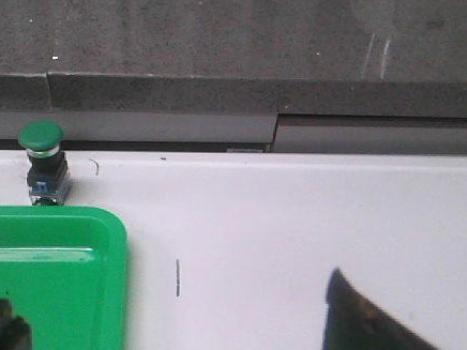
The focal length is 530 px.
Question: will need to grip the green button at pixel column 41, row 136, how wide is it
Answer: ~37 mm

